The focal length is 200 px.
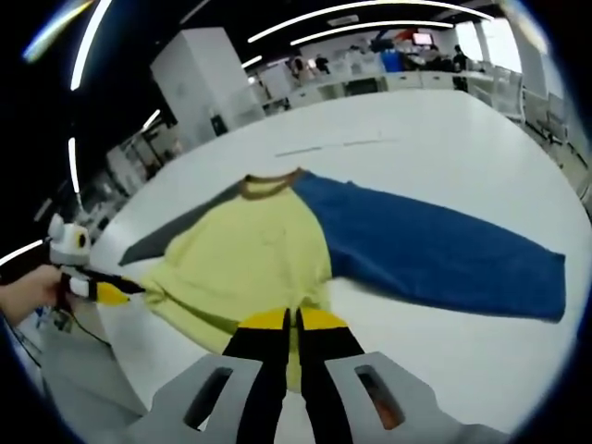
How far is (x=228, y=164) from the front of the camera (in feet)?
1.927

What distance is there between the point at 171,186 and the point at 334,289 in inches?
33.50

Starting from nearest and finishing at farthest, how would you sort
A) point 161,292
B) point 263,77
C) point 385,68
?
point 161,292
point 385,68
point 263,77

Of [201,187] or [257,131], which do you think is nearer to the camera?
[201,187]

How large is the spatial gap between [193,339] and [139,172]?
615.1cm

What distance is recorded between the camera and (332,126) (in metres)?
0.506

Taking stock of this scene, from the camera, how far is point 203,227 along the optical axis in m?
0.339

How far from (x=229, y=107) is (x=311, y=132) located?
8.532 ft

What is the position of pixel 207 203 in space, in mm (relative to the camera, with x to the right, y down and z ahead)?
(-194, -41, 417)

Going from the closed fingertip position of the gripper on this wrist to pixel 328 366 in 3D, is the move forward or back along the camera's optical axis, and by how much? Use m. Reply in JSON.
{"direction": "back", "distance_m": 0.075}

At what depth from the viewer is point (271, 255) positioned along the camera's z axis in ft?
0.748

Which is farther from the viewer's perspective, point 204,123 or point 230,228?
point 204,123

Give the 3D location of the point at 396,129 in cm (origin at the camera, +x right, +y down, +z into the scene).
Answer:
(23.2, -20.7, 36.3)

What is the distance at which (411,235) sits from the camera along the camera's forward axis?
17.5 cm

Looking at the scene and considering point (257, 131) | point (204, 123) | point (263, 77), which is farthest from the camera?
point (204, 123)

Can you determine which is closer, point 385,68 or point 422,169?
point 422,169

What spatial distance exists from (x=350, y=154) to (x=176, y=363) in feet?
1.413

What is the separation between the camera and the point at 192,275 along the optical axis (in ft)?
0.822

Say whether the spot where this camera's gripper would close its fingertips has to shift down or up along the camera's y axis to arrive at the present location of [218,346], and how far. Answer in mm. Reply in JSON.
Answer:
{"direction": "down", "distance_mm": 72}

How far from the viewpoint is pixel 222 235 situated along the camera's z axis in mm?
298

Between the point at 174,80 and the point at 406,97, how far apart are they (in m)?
3.320

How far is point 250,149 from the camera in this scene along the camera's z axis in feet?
2.036

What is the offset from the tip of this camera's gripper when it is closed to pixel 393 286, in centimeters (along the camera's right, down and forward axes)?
(7.5, 0.0, 1.8)

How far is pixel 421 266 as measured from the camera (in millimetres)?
147

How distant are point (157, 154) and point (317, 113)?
19.530 ft

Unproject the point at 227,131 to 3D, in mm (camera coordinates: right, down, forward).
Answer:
(-955, -1305, 2521)

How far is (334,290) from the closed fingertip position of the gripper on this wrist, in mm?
51
